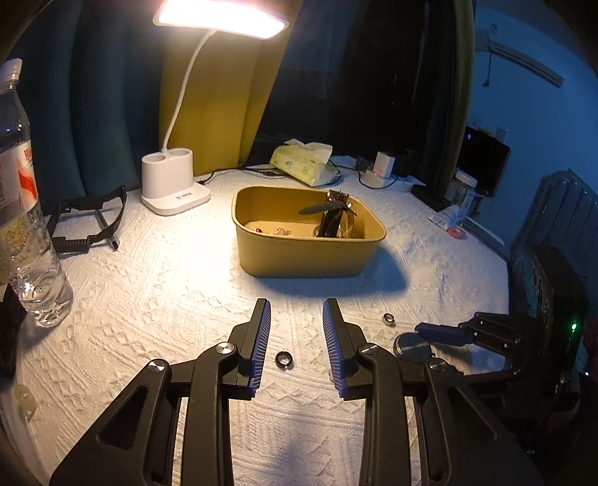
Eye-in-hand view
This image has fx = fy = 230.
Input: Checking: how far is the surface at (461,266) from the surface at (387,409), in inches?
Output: About 14.5 in apart.
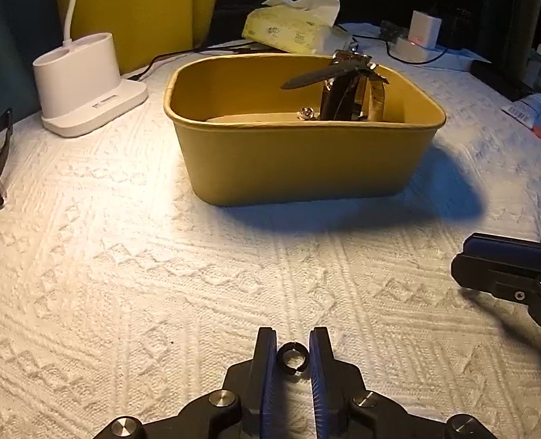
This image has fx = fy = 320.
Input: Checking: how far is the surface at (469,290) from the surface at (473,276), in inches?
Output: About 0.8 in apart.
